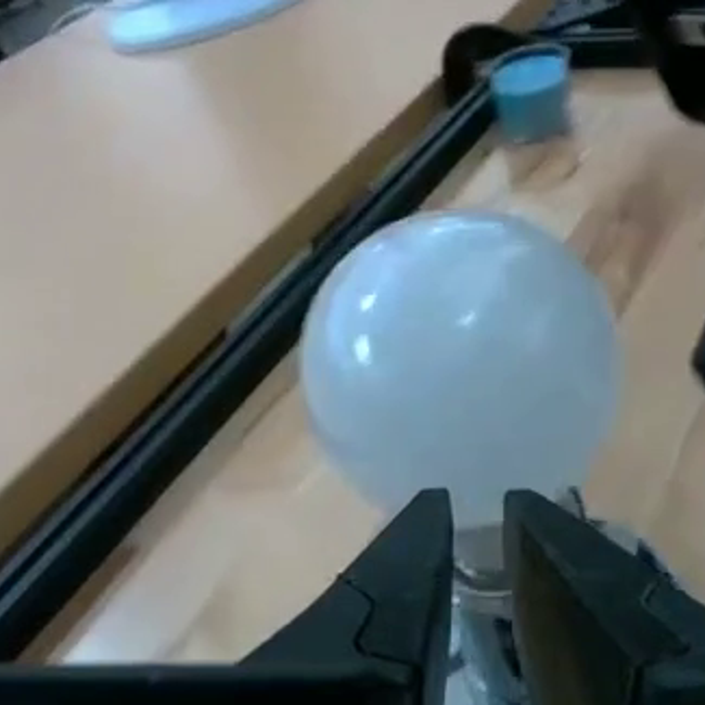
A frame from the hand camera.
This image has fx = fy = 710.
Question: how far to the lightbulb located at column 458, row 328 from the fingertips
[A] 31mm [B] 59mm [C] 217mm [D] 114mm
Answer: A

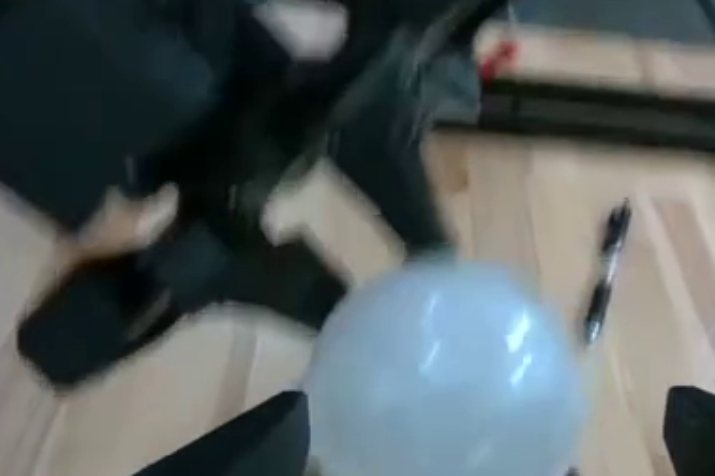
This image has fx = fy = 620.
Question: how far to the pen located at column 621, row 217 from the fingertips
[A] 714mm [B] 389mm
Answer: B

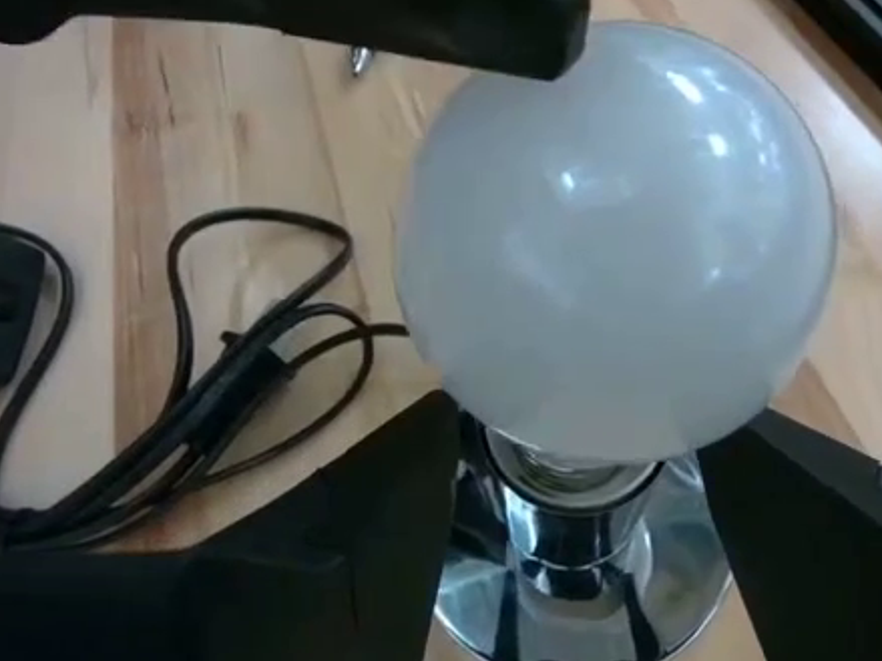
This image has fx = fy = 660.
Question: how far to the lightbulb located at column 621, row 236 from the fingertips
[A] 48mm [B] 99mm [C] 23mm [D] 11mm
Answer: A

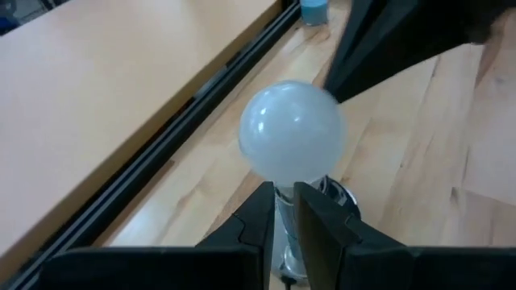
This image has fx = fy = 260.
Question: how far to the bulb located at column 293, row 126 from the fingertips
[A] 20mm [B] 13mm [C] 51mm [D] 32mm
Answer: D

